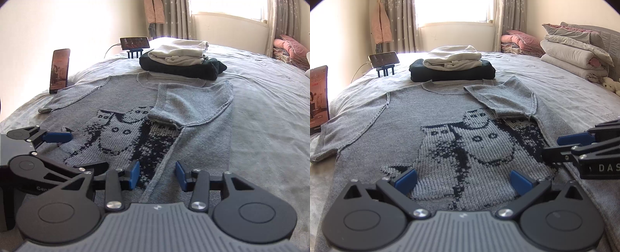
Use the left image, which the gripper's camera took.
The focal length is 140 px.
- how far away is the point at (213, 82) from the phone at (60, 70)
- Best guess: 510 mm.
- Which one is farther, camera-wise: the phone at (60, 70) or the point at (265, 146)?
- The phone at (60, 70), by depth.
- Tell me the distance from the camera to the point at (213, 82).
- Depth: 375 mm.
